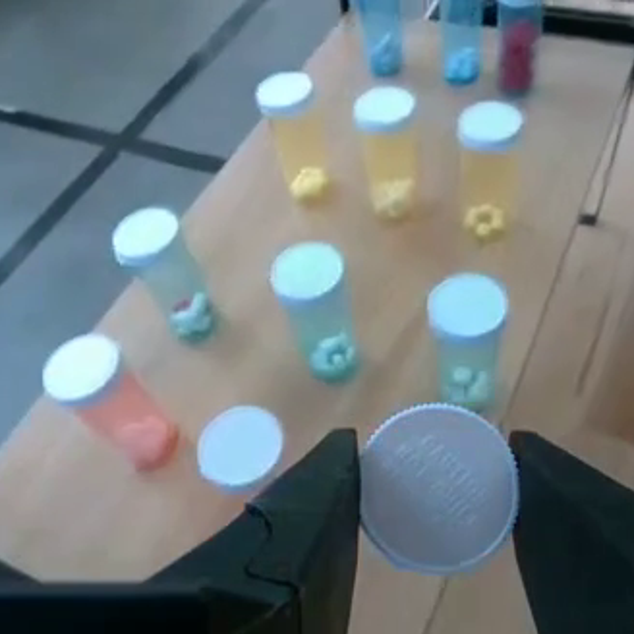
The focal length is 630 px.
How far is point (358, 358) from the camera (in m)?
0.273
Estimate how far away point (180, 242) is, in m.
0.251
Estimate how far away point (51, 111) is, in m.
2.129
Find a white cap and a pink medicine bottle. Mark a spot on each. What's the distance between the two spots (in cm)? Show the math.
White cap: at (242, 433), depth ~ 19.2 cm
Pink medicine bottle: at (93, 385), depth ~ 20.9 cm
Offset in the image plane ~ 5.6 cm
Depth offset = 20.9 - 19.2 = 1.7 cm
Straight-line distance = sqrt(offset in the image plane**2 + depth offset**2) = sqrt(5.6**2 + 1.7**2) = 5.9 cm
